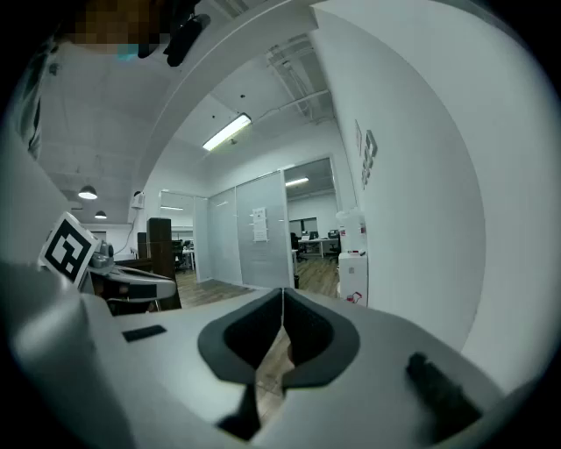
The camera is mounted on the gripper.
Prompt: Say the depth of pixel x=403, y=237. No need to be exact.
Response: Measured from the camera, pixel x=403, y=237 is 31 centimetres away.

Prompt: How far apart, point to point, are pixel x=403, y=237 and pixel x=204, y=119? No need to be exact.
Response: Taking depth into account, pixel x=403, y=237 and pixel x=204, y=119 are 380 centimetres apart.

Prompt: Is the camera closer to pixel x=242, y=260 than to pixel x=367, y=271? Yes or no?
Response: no

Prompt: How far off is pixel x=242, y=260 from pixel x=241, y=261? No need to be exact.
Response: distance from pixel x=241, y=261 to pixel x=242, y=260 is roughly 6 centimetres

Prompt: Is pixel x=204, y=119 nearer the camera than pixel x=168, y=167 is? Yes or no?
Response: yes

